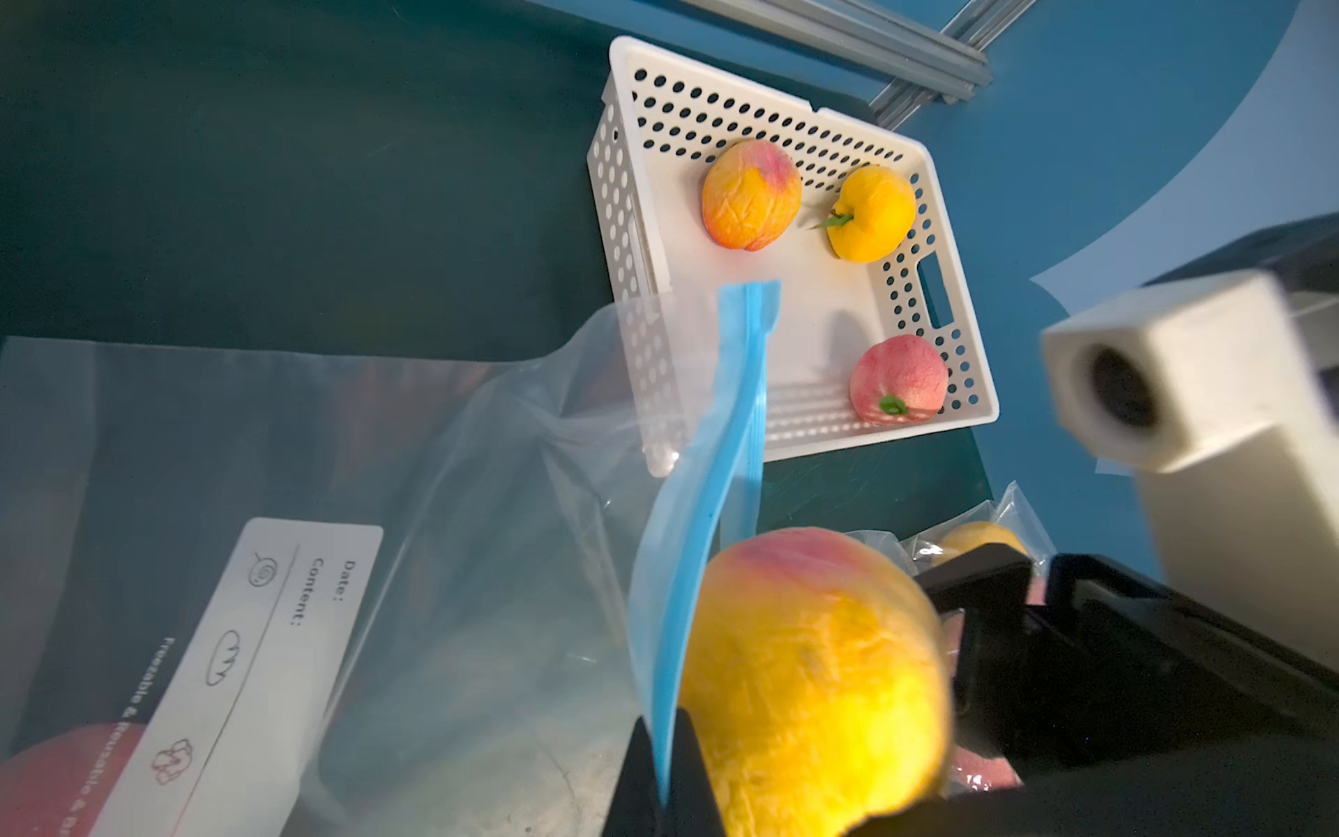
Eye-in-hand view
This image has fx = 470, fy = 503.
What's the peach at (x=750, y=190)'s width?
about 7.5cm
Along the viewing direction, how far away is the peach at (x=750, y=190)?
about 34.5cm
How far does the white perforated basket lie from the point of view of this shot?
about 33.6cm
